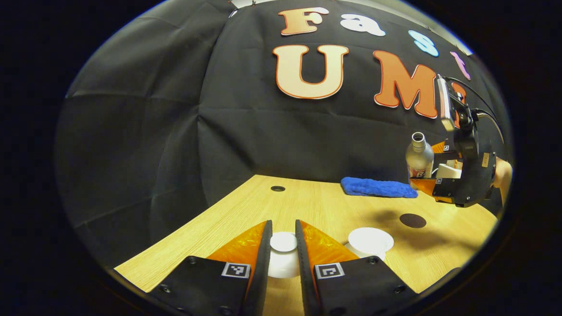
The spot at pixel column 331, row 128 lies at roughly 643 mm from the camera.
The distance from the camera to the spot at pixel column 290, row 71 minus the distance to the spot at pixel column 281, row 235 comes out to 505 mm.
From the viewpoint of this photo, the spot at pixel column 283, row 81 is 645 mm away.
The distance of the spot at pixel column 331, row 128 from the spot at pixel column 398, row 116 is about 329 mm.
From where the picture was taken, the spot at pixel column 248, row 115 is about 702 mm away.
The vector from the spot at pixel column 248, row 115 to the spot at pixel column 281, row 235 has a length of 677 mm.
